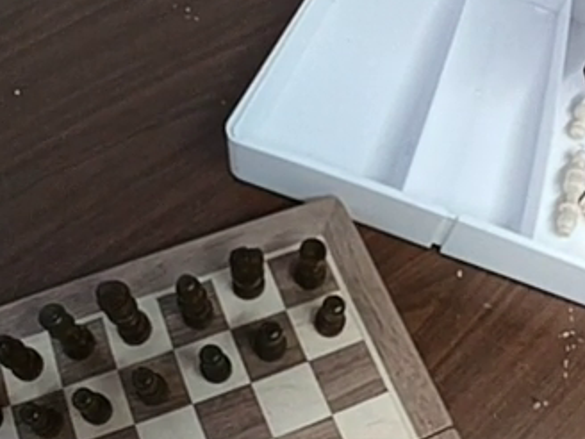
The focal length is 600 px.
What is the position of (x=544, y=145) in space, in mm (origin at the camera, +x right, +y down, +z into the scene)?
(169, -51, 379)

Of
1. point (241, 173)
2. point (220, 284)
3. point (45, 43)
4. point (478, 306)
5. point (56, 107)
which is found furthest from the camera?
point (45, 43)

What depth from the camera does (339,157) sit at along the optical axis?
37.9 centimetres

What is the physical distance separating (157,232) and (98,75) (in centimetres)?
13.9

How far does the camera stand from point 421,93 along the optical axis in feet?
1.342

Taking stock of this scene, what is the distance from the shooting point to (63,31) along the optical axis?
0.434 metres

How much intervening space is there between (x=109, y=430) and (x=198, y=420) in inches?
1.78

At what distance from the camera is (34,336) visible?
295mm

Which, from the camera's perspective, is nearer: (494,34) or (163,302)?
(163,302)

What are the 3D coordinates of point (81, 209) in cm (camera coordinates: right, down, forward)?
(-13.2, -0.7, 36.0)

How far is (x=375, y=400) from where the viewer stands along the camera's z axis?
28.5 centimetres

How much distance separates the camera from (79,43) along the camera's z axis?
1.401 ft

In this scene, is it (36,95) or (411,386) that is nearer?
(411,386)

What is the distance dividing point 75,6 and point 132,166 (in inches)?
6.85

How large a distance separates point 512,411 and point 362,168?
0.173 meters

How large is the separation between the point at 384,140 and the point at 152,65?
0.174m

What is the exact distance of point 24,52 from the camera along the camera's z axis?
1.388 ft

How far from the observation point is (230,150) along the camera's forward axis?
351mm

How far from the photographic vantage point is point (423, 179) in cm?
37.4

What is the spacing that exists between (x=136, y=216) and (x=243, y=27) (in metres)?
0.172

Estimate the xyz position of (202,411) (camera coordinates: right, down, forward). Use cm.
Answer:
(-4.5, 9.2, 28.0)

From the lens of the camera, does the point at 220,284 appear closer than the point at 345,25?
Yes

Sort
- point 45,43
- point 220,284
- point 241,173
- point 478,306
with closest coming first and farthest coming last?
point 220,284 → point 478,306 → point 241,173 → point 45,43
